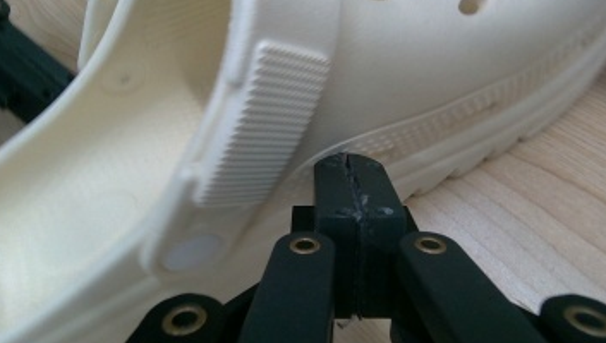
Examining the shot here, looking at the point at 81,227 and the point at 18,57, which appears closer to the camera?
the point at 81,227

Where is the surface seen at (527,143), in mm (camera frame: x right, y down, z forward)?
(86, -11, 139)

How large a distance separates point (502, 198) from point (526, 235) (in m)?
0.01

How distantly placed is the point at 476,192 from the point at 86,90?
0.481 ft

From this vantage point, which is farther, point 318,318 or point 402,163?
point 402,163

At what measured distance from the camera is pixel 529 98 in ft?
0.39

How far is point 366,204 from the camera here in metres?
0.08

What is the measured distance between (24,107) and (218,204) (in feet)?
0.39

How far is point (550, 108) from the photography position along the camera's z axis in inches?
5.31

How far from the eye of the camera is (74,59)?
24.1 cm

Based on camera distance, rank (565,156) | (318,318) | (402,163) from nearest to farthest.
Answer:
(318,318) → (402,163) → (565,156)

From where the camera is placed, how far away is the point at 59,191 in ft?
0.46

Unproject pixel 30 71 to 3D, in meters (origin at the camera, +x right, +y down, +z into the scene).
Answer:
(-0.105, -0.039, 0.145)

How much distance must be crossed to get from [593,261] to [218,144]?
0.12 meters

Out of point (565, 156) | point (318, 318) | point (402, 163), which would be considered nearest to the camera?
point (318, 318)

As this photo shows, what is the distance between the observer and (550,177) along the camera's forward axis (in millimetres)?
131

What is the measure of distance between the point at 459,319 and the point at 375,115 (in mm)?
57

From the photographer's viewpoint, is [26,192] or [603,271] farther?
[26,192]

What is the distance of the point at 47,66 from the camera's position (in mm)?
150

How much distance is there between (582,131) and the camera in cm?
13.5

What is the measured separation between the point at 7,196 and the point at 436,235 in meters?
0.15

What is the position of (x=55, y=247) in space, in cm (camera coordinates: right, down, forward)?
(-8.0, 2.5, 12.3)

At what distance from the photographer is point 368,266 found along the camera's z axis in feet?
0.25
